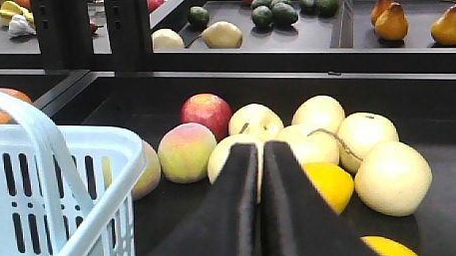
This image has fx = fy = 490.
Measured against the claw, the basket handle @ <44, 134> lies left.
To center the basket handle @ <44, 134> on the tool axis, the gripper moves 12.4 centimeters to the left and 7.7 centimeters down.
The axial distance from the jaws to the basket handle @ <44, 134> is 15.6 centimeters.
